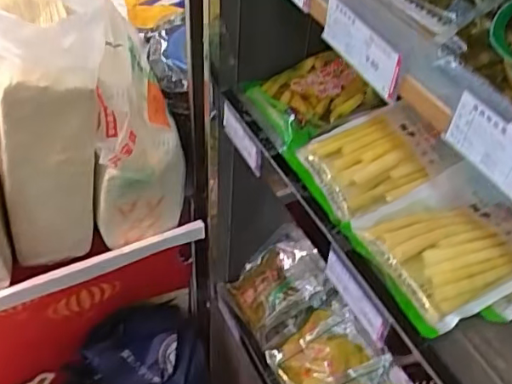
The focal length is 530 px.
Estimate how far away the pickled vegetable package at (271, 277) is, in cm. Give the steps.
Edges: (234, 302), (315, 248)
Physical span ≈ 18.4 cm
Span in pixels = √((315 - 234)² + (302 - 248)²) = 97 px
Depth = focal length · physical span / span in pixels = 530 · 18.4 / 97 = 100.5 cm
